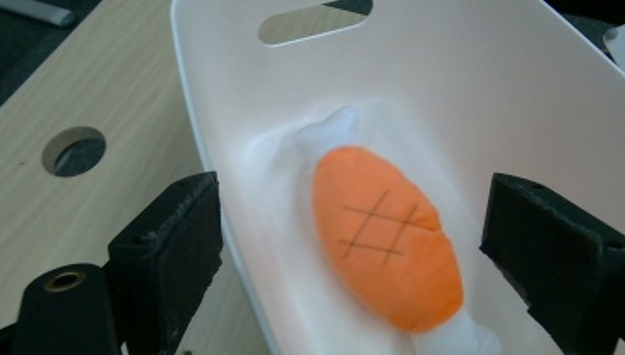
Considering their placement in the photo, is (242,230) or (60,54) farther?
(60,54)

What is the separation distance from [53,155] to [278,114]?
193 millimetres

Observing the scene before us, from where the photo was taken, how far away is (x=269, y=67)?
0.861ft

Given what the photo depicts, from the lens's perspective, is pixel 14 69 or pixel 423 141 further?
pixel 14 69

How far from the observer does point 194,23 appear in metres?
0.20

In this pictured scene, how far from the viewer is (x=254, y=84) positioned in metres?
0.27

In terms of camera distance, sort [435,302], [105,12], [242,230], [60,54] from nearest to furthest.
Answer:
[435,302] → [242,230] → [60,54] → [105,12]

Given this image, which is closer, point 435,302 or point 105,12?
point 435,302

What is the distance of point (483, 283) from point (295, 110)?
0.636 ft

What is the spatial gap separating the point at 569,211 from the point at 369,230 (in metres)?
0.16

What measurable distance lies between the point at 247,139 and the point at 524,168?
202 mm

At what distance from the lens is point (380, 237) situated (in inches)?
9.01

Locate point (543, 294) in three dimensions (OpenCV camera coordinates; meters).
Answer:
(0.050, 0.025, 0.079)

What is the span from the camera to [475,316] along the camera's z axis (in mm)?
254

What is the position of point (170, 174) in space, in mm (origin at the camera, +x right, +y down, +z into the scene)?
(-114, -3, 300)

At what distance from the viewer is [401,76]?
0.30 meters

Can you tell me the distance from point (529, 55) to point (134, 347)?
0.23 metres

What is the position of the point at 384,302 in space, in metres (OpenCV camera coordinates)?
(0.043, 0.075, 0.223)

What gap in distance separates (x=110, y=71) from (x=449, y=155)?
0.31 metres

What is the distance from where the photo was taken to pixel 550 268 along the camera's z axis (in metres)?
0.08

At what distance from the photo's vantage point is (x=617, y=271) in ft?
0.21

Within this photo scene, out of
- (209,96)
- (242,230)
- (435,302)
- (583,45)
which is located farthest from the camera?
(242,230)

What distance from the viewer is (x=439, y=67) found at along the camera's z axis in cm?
27.4
